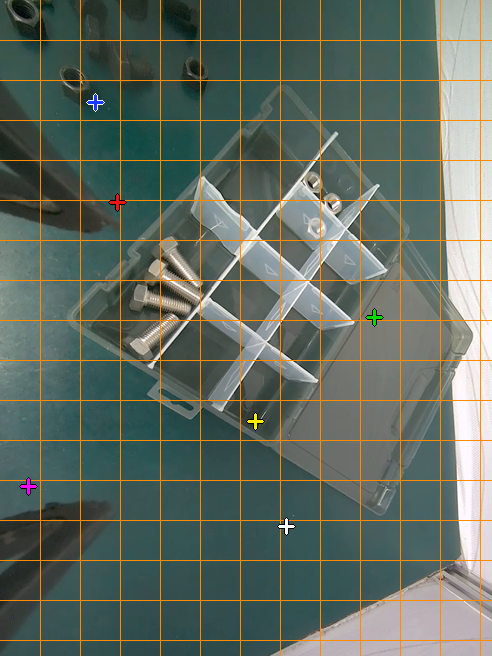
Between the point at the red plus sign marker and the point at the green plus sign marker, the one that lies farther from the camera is the point at the green plus sign marker.
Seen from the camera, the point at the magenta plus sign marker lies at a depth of 8.8 in.
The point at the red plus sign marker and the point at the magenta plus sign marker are 10.5 in apart.
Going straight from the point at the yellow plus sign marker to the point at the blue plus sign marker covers 13.5 in.
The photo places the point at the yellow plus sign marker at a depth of 11.7 in.
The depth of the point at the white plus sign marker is 11.8 in.
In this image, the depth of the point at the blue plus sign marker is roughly 11.4 in.
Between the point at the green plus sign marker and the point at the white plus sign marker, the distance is 11.3 in.
